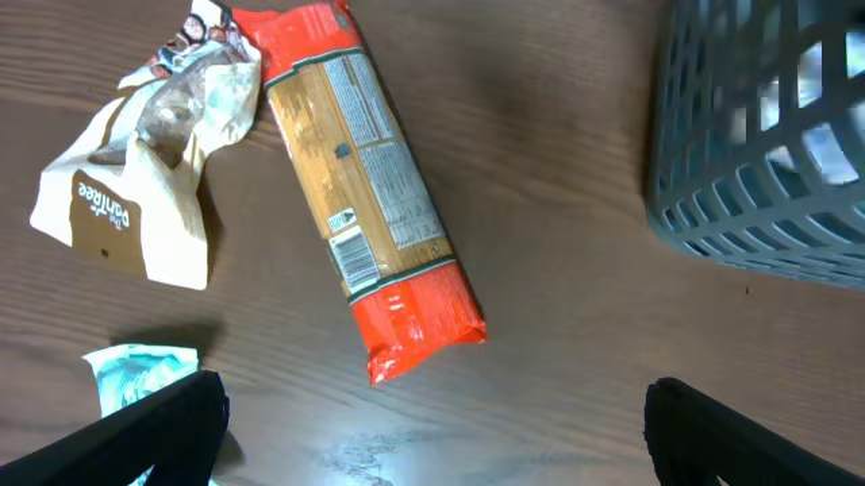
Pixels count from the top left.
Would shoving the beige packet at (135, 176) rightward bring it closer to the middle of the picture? yes
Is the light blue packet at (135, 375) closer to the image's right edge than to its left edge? no
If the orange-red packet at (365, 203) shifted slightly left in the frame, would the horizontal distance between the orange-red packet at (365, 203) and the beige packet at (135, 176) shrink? yes
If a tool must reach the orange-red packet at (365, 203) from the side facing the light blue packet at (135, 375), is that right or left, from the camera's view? left
